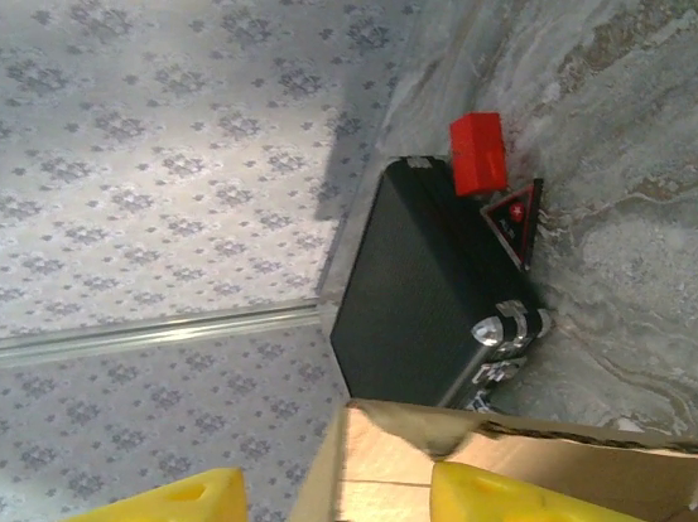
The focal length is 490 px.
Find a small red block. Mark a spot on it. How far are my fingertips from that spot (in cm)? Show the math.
Where the fingertips would meet: pixel (339, 489), depth ≈ 9.3 cm
Small red block: pixel (476, 138), depth ≈ 38.4 cm
Ahead = object depth - fingertip depth = 38.4 - 9.3 = 29.1 cm
Right of the fingertips ≈ 11.1 cm
Down from the fingertips ≈ -16.5 cm
Straight-line distance = √(ahead² + right² + down²) = √(29.1² + 11.1² + (-16.5)²) = 35.2 cm
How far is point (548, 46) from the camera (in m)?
0.34
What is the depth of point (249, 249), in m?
0.78
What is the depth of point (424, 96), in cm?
49.1
